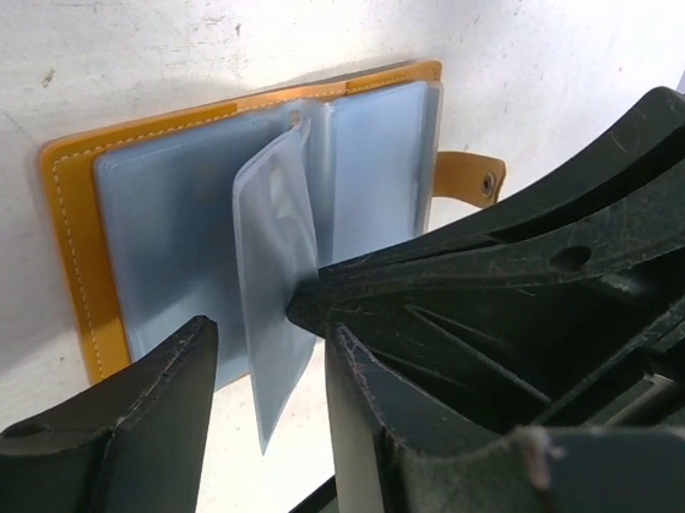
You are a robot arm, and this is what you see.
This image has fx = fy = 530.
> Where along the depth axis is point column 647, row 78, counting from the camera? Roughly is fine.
Somewhere near 49 centimetres.
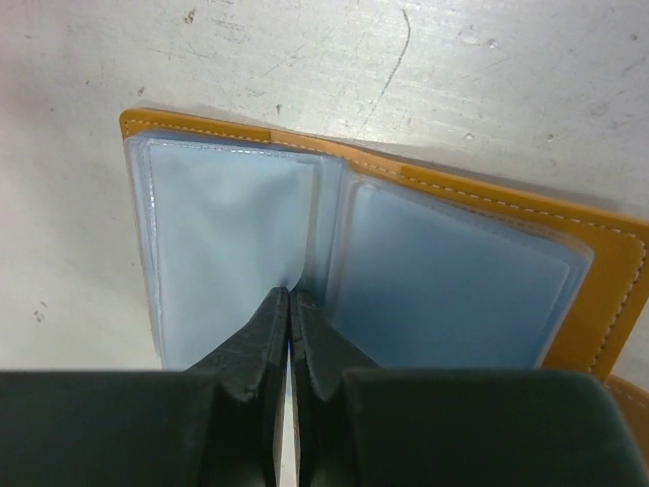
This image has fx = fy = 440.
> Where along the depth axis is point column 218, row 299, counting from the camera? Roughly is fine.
Somewhere near 16 centimetres.
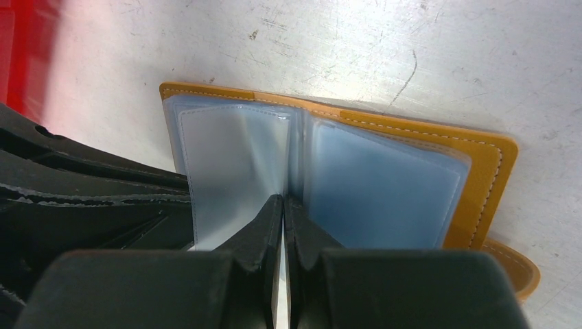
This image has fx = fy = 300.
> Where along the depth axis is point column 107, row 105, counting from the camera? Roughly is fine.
Somewhere near 20 centimetres.
